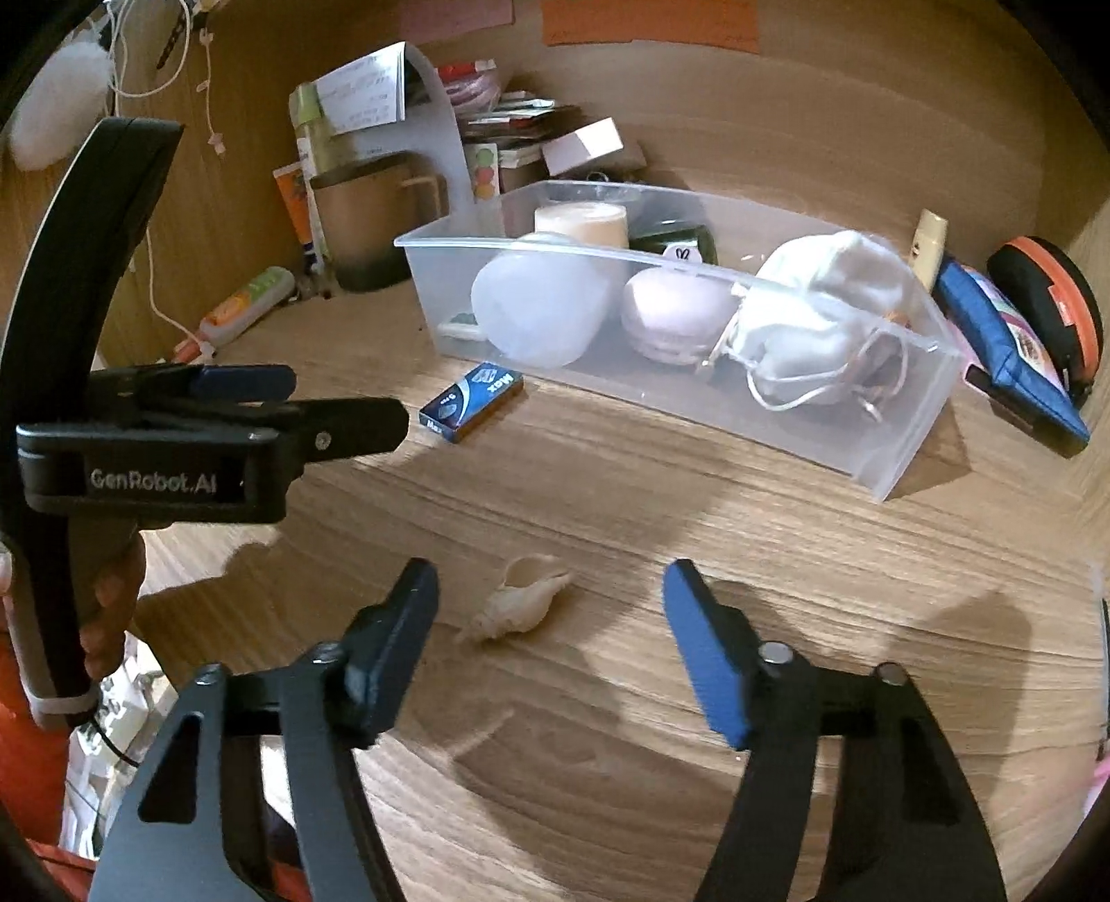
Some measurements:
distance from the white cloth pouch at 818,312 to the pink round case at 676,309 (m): 0.055
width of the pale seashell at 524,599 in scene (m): 0.016
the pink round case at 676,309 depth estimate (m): 0.151
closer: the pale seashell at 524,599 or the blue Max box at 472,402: pale seashell
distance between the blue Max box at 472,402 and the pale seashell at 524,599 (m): 0.105
